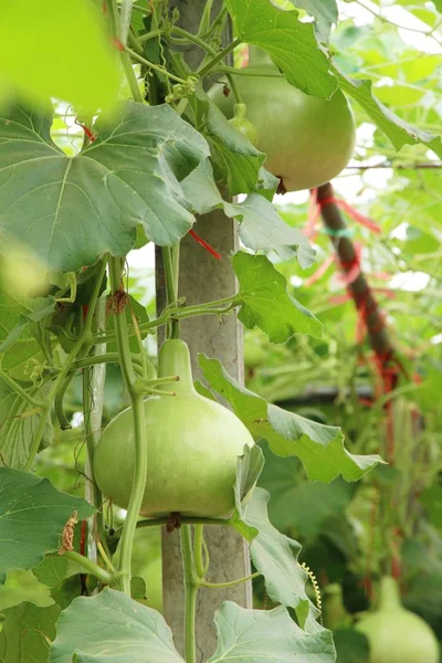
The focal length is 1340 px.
How long would the gourd neck at pixel (176, 366) be if I held it up to a ruler in meters? Format: JSON
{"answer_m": 0.07}
How long would the green leaf at pixel (290, 431) be if I held it up to a ruler in meters? Format: JSON
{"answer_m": 0.26}
What's the as-the-crow-flies distance from the gourd stem at pixel (138, 427) to the hanging green gourd at pixel (176, 448) in meters? Format: JSON
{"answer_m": 0.05}
How wide does the gourd neck at pixel (176, 366) measure in meters? Format: JSON
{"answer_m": 0.04}
How far are the green leaf at pixel (290, 431) and the gourd neck at pixel (176, 366) from each other in meters? Format: JSON
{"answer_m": 0.16}
How far is the hanging green gourd at pixel (176, 448) from me, looking through this camera in meters? Format: JSON
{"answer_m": 1.52}
